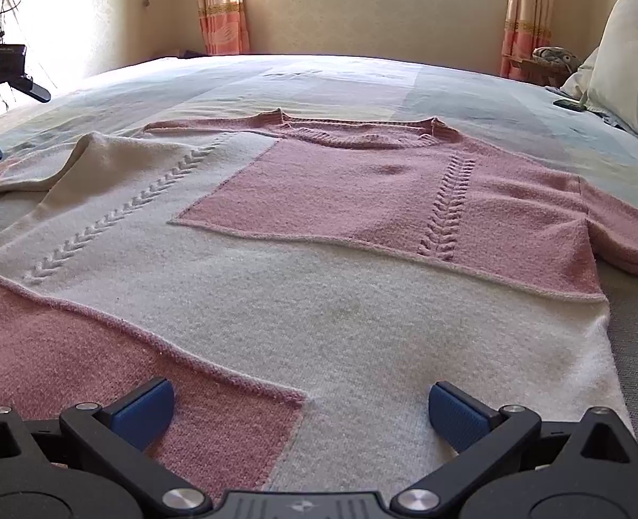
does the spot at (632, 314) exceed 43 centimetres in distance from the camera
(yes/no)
No.
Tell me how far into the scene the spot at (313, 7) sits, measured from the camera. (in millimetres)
2212
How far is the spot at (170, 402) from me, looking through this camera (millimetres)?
128
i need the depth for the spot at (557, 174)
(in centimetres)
34.1
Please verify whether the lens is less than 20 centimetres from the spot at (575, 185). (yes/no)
No.
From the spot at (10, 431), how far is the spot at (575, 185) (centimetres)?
42.4
